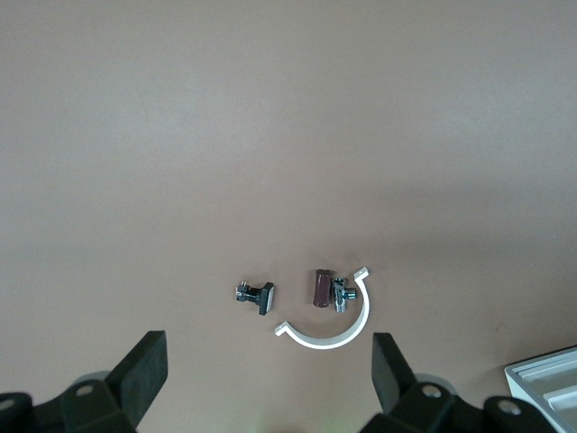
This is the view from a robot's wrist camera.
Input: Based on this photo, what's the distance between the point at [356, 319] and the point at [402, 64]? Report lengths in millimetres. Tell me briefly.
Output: Straight-line distance, the point at [356, 319] to the point at [402, 64]: 438 mm.
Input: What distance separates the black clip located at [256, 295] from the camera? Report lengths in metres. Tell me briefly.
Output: The distance from the camera to the black clip located at [256, 295] is 0.614 m.
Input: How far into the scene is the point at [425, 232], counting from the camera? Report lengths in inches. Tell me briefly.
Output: The point at [425, 232] lies at roughly 23.6 in from the camera.
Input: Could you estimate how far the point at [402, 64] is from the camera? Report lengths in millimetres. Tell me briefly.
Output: The point at [402, 64] appears at a camera distance of 549 mm.
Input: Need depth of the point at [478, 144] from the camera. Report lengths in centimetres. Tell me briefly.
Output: The point at [478, 144] appears at a camera distance of 56.9 cm.
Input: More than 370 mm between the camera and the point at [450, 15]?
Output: Yep.
